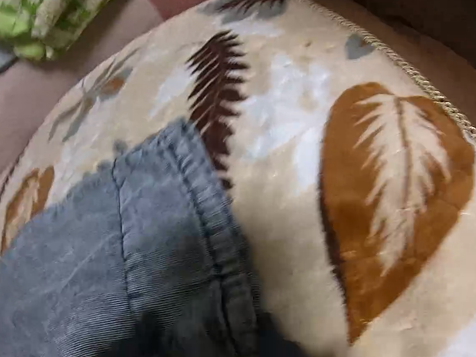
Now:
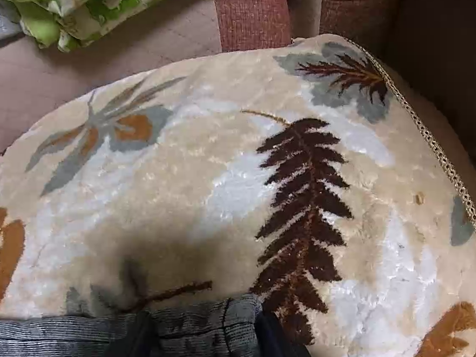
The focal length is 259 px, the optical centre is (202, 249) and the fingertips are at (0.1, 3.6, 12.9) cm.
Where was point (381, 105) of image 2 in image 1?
[279, 7]
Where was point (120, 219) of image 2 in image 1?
[110, 128]
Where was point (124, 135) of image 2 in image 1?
[107, 91]
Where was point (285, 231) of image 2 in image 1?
[204, 89]
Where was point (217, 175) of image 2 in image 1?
[161, 84]
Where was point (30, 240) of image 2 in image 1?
[58, 170]
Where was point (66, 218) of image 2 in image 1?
[79, 144]
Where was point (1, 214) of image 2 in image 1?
[35, 172]
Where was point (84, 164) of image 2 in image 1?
[86, 116]
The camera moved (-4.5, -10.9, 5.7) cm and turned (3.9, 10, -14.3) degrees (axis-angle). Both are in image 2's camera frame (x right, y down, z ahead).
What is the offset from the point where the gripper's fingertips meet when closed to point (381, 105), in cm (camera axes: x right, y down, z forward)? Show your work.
Match in image 1: (279, 7)
Lens distortion: large, but it has little effect on this depth
With the camera's turn undone = (279, 7) rotated by (-3.9, -10, 14.3) degrees = (278, 67)
Parallax in x = 278 - 381 = -103 px
Pixels from centre = 278 - 202 = 76 px
Depth = (focal length * move right - pixels from centre * move ahead) / parallax = (259 * (-4.5) - 76 * 5.7) / (-103) = (-1165.5 - 433.2) / (-103) = -1598.7 / (-103) = 15.5 cm
Right of the camera: about 15.2 cm
Down from the camera: about -12.2 cm
From the fingertips = (right, down, depth) - fingertips = (15.2, -12.2, 15.5) - (0.1, 3.6, 12.9) = (15.1, -15.8, 2.6) cm
Between the fingers? no
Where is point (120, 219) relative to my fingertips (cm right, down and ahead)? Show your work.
Match in image 1: (110, 128)
Lens distortion: too large to triangulate
Depth by eye: about 15.6 cm
Right of the camera: about -5.2 cm
Down from the camera: about -1.9 cm
From the fingertips = (right, down, depth) - fingertips = (-5.2, -1.9, 15.6) - (0.1, 3.6, 12.9) = (-5.3, -5.5, 2.7) cm
Between the fingers? no
